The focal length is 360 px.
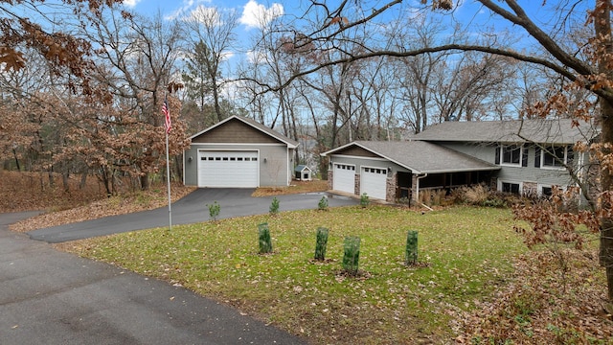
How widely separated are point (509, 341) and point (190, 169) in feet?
74.4

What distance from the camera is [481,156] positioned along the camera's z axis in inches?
876

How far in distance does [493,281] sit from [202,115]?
2969 cm

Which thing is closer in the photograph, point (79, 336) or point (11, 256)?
point (79, 336)

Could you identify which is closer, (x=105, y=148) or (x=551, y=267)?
(x=551, y=267)

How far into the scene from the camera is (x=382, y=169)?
20.0m

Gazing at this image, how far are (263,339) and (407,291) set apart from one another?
286 cm

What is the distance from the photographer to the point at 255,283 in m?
6.48

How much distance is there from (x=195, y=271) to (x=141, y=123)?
14.7 meters

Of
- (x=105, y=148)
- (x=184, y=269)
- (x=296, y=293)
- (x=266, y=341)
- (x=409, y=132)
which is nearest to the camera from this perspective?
(x=266, y=341)

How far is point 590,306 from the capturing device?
5.85 m

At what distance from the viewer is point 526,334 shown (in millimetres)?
4844

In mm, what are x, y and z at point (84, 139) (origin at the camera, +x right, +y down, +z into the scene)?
(-12319, -1836, 19734)

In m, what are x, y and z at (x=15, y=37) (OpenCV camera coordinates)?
(-3.73, -1.73, 4.55)

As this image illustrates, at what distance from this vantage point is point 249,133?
24.6 metres

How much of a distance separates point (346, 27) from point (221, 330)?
480 cm

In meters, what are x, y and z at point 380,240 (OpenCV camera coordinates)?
(2.23, 2.03, 10.66)

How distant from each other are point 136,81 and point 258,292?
21576mm

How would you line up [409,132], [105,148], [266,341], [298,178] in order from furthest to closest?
[409,132] > [298,178] > [105,148] > [266,341]

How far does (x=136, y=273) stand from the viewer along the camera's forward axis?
23.7 feet

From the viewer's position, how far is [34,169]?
23.2m

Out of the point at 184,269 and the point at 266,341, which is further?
the point at 184,269

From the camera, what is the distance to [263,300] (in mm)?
5738
